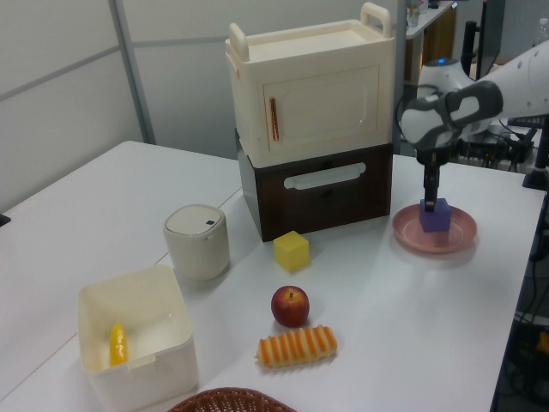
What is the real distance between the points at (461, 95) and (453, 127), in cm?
6.2
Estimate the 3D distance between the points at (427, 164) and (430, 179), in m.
0.038
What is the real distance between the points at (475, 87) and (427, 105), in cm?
12.3
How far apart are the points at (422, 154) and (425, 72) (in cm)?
19.1
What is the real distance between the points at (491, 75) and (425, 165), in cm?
36.0
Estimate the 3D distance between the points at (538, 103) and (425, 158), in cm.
39.1
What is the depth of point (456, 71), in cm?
104.8
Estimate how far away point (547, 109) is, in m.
0.801
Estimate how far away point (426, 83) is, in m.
1.079
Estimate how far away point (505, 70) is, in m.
0.828
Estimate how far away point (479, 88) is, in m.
0.852
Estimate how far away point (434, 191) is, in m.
1.179
